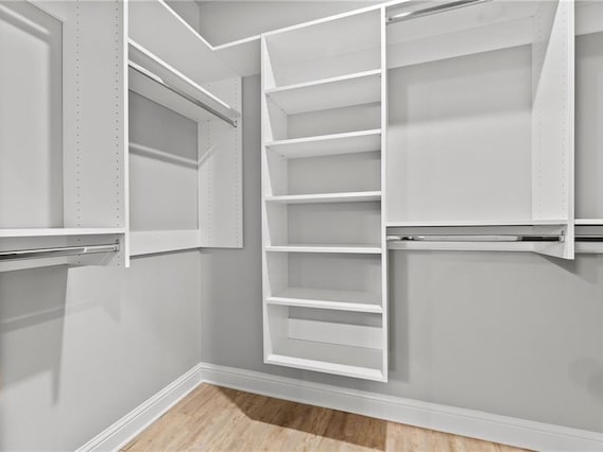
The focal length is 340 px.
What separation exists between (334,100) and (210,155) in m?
0.94

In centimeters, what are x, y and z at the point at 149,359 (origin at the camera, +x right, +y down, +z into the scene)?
(-88, 77, 195)

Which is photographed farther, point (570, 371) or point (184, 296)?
point (184, 296)

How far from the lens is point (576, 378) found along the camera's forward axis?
171cm

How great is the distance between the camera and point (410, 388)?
196cm

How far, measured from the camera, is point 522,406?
1783mm

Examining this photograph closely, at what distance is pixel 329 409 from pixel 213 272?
1.14 meters

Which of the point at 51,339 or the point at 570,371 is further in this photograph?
the point at 570,371

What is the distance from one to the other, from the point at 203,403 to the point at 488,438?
1608mm

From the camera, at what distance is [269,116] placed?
1.90 meters

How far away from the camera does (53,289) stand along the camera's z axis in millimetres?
1391

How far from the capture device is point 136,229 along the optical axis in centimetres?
186

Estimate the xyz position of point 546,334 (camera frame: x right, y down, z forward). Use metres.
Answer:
(1.20, 0.54, 1.75)

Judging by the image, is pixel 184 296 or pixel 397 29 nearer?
pixel 397 29

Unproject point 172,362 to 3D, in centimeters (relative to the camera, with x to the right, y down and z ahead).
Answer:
(-82, 86, 214)

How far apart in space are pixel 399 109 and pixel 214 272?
1573 mm

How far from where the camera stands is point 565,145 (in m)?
1.53

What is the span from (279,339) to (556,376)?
1.41m

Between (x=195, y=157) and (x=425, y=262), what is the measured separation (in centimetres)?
164

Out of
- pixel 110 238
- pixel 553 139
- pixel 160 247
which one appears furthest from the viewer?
pixel 160 247

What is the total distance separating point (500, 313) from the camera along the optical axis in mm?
1814

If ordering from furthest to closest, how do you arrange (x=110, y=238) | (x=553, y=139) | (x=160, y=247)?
(x=160, y=247) > (x=553, y=139) > (x=110, y=238)

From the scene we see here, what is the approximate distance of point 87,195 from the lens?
4.44 ft
